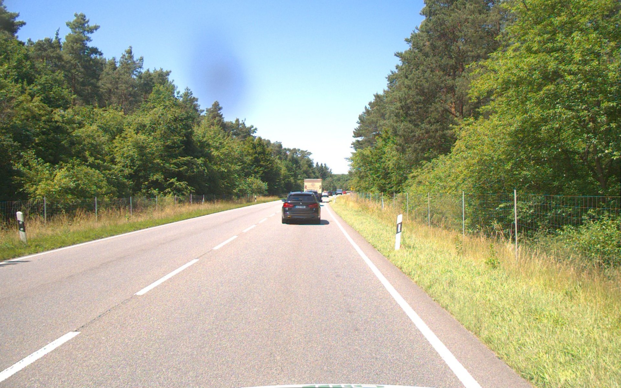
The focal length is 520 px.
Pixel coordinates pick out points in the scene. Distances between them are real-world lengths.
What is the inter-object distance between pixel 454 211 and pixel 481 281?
55.4ft

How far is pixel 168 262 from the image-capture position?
11.1 m

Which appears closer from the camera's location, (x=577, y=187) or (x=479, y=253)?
(x=479, y=253)

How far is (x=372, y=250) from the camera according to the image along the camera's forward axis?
13.9 meters

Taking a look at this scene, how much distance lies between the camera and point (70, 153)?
3721cm

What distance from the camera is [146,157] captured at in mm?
49524

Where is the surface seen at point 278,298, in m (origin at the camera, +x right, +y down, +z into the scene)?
(-0.52, 1.47, 7.48)

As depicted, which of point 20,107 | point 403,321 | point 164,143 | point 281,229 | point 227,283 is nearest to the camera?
point 403,321

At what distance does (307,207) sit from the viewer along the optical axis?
2352 centimetres

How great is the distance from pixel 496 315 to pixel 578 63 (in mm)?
10766

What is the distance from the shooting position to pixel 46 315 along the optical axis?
6.33 m

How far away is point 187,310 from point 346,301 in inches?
86.4

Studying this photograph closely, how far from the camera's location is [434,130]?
135 ft

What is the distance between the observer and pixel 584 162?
1812cm

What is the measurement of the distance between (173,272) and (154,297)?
7.11 ft

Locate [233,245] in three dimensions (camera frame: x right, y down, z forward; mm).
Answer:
(-2336, 1473, 14822)

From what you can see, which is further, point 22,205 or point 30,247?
point 22,205

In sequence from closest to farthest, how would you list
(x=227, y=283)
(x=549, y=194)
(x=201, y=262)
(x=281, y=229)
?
1. (x=227, y=283)
2. (x=201, y=262)
3. (x=549, y=194)
4. (x=281, y=229)

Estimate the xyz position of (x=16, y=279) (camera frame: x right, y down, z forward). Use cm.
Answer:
(-512, 145, 895)

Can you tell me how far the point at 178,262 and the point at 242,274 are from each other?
2.18 m

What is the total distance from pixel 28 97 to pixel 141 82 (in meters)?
43.6

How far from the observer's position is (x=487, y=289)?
25.2 feet

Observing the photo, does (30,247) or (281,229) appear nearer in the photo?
(30,247)
